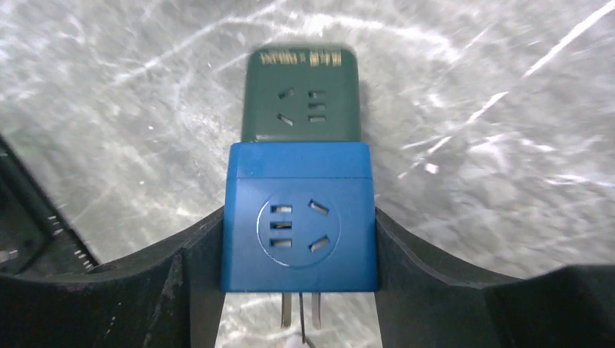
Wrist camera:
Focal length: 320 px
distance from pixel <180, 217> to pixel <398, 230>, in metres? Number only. 0.191
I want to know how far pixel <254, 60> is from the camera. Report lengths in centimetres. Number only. 15.0
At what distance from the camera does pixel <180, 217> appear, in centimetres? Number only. 24.5
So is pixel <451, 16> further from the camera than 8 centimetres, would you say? Yes.
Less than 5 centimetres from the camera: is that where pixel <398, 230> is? No.
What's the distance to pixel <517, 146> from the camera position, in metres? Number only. 0.190
